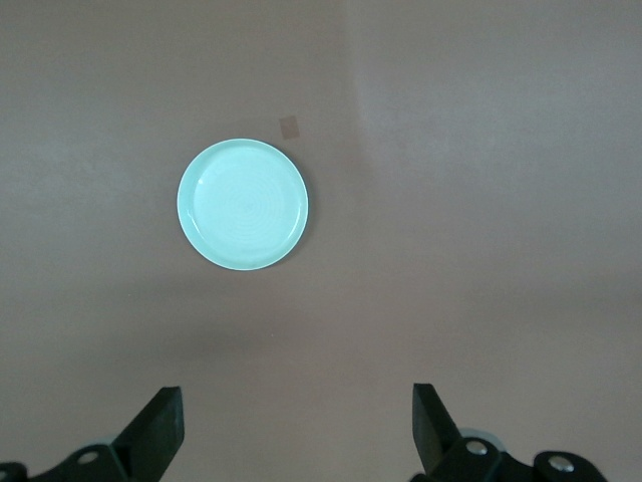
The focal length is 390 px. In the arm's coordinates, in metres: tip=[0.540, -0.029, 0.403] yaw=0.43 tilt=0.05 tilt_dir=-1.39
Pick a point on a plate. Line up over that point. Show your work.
Plate: pixel (242, 203)
Going straight down, the gripper lands at: (320, 249)
Offset right in the image ≈ -0.112 m
Offset up in the image ≈ 0.069 m
Image right, in the arm's axes = (cos(yaw), sin(yaw)) = (cos(0.43), sin(0.43)) = (0.909, 0.417)
Image up, in the arm's axes = (-sin(yaw), cos(yaw)) = (-0.417, 0.909)
Move = offset right * image right + offset up * image up = -0.112 * (0.909, 0.417) + 0.069 * (-0.417, 0.909) = (-0.131, 0.016) m
New position = tip + move = (0.540, -0.029) + (-0.131, 0.016) = (0.409, -0.013) m
Distance to move = sqrt((-0.131)^2 + 0.016^2) = 0.132 m
Lined up before moving (within 0.02 m)? 0.132 >= 0.02, so no
